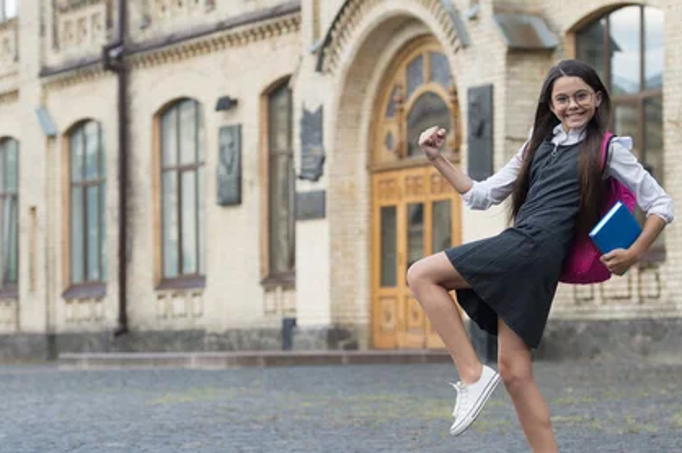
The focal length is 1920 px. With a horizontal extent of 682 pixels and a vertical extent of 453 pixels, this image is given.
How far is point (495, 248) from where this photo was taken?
692 cm

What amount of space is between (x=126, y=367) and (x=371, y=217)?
13.9ft

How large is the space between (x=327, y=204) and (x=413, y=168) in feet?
5.07

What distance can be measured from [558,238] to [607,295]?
1592 centimetres

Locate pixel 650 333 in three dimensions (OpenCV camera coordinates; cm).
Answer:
(355, 123, 2194)

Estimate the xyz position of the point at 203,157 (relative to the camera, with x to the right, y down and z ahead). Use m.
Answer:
(-2.26, -1.14, 31.59)

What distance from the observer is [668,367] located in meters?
21.0

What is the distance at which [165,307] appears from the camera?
1266 inches

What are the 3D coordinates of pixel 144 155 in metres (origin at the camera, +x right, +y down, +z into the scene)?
(-3.36, -1.21, 32.89)

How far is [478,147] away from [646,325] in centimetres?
339

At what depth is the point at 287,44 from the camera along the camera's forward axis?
96.6ft

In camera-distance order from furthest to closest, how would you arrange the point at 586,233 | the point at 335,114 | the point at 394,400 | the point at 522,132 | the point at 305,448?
1. the point at 335,114
2. the point at 522,132
3. the point at 394,400
4. the point at 305,448
5. the point at 586,233

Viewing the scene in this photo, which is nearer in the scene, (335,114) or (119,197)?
(335,114)

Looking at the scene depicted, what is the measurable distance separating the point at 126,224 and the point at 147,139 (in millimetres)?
1615

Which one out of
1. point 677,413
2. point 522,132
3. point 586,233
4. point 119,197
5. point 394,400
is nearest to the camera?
point 586,233

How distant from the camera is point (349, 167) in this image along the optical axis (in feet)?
92.0

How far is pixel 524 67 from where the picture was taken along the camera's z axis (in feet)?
77.6

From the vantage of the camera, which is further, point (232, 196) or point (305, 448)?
point (232, 196)

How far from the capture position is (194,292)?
1237 inches

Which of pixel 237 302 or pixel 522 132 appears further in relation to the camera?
pixel 237 302

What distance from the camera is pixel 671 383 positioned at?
681 inches

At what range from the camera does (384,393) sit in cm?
1707

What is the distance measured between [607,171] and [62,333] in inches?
1122
